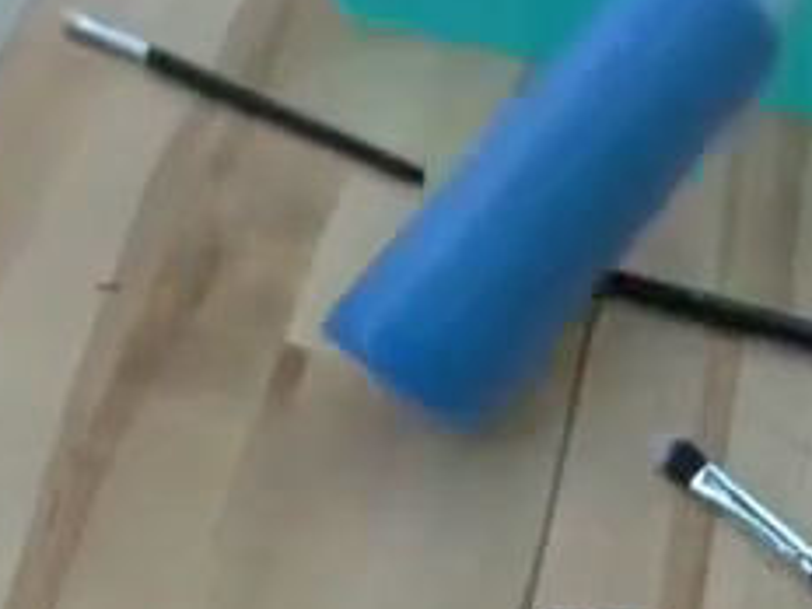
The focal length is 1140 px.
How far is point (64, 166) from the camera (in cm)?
35.8
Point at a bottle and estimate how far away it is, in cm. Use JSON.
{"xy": [460, 306], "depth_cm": 28.0}
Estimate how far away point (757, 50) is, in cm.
30.6
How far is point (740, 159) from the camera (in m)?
0.369
